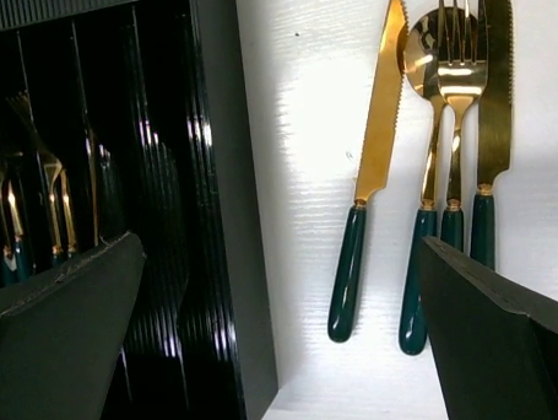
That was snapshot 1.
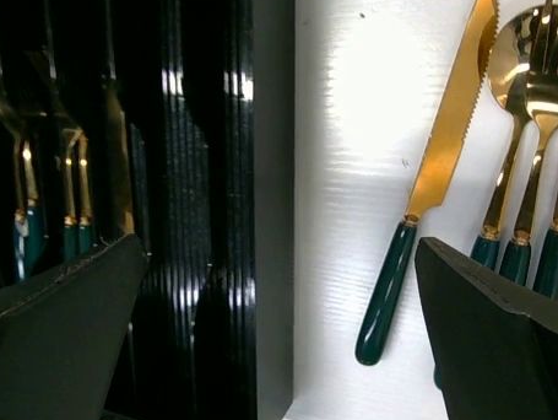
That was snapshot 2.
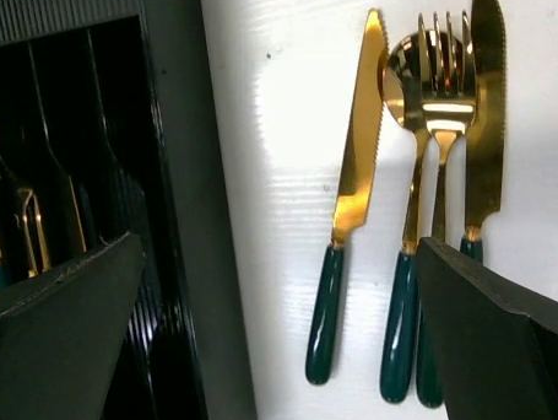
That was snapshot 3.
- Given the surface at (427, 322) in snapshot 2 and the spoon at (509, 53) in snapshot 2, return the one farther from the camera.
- The spoon at (509, 53) in snapshot 2
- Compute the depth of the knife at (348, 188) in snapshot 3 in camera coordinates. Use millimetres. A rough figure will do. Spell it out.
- Two hundred forty-one millimetres
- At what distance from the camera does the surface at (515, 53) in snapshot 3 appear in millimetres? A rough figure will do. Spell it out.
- One hundred ninety-nine millimetres
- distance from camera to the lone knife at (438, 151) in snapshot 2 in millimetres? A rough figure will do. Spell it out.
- Two hundred twenty-five millimetres
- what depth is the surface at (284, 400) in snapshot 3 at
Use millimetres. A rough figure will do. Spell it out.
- Two hundred ninety-one millimetres
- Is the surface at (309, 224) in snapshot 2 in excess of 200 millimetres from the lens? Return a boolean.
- True
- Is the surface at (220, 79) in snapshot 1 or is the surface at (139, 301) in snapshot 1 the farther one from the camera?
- The surface at (139, 301) in snapshot 1
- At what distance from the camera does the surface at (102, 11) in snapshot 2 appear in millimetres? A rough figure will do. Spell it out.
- Two hundred sixty-six millimetres
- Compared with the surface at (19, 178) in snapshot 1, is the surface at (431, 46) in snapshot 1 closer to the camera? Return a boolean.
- True
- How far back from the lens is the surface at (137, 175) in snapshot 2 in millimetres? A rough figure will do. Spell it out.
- Two hundred ninety-six millimetres
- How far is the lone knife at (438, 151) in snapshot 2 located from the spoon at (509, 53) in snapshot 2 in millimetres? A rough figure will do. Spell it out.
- Fifty-three millimetres
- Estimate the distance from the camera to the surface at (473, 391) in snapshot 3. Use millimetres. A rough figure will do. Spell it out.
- One hundred three millimetres
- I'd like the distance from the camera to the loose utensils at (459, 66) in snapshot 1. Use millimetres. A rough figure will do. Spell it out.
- Two hundred thirty-three millimetres
